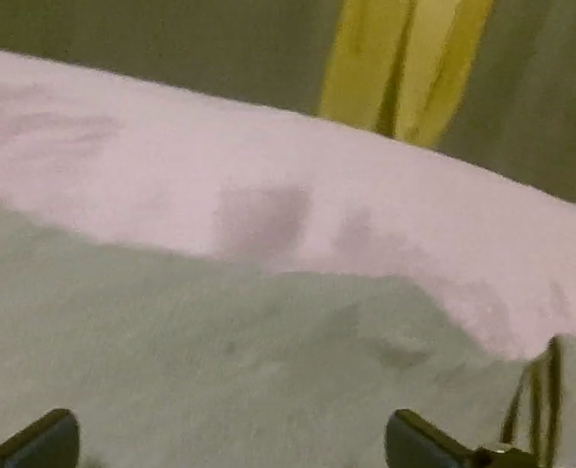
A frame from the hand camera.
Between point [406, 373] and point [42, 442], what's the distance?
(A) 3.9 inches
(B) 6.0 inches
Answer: (B)
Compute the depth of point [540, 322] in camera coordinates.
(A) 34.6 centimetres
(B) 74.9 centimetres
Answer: (A)
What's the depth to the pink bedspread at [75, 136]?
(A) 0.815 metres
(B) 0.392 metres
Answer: (B)
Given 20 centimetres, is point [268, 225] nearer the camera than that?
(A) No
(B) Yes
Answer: (A)
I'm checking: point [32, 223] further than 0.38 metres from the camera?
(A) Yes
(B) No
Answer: (B)
